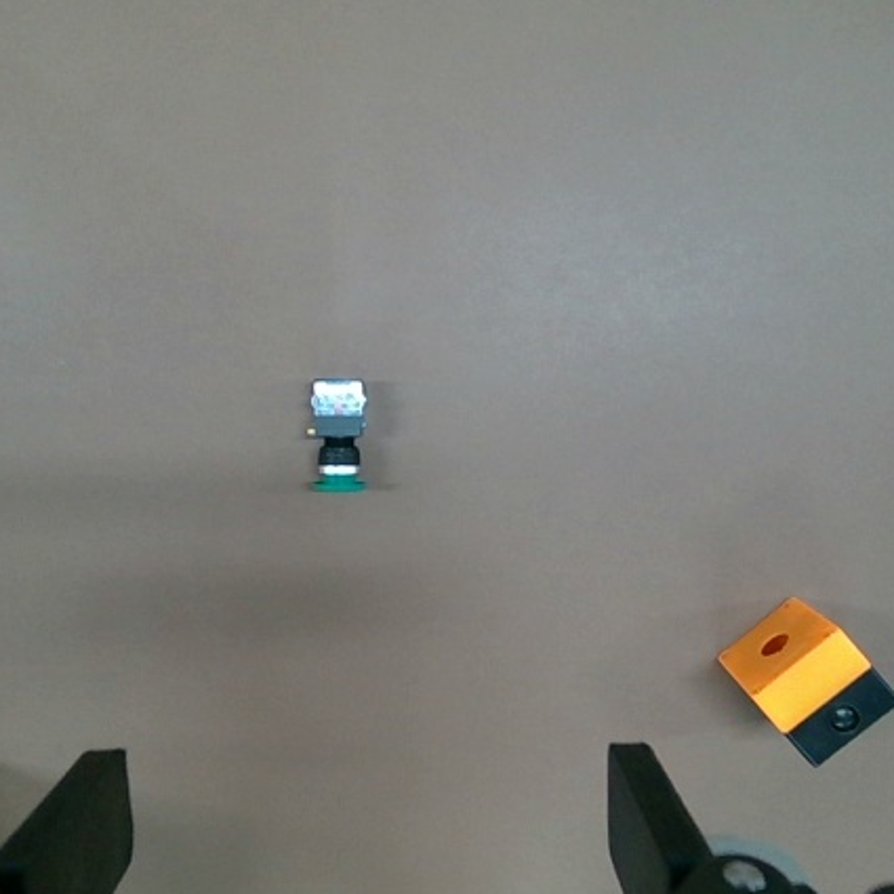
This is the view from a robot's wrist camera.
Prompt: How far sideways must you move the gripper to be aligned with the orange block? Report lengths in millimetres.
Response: right: 252 mm

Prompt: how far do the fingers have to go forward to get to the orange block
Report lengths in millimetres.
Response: approximately 343 mm

